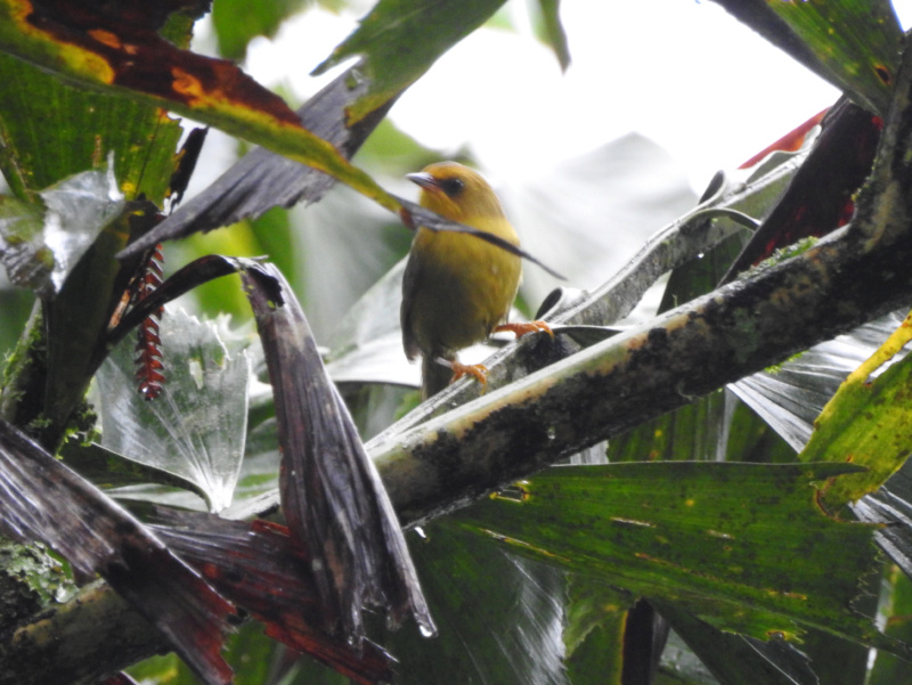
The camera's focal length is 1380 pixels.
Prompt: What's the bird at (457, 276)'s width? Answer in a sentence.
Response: To fit around the bird at (457, 276), the fingers should spread 1.6 in.

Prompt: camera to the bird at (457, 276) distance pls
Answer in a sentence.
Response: The camera depth at the bird at (457, 276) is 19.0 in.

